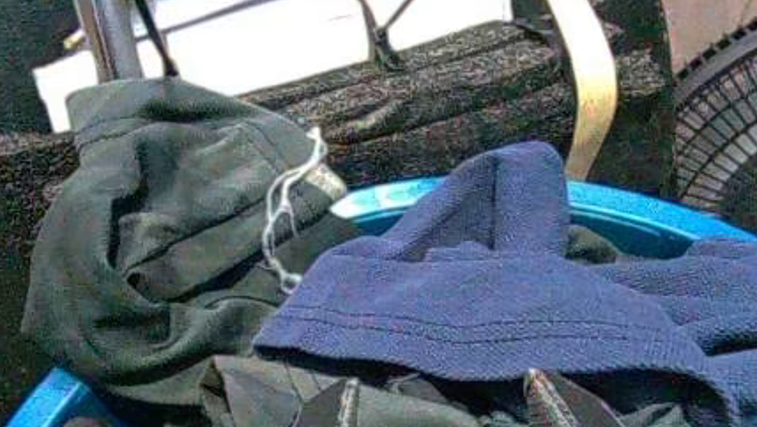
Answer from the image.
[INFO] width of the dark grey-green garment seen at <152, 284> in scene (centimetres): 7
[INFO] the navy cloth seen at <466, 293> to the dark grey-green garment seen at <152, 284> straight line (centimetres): 9
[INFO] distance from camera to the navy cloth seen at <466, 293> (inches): 8
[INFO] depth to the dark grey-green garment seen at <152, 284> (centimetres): 21
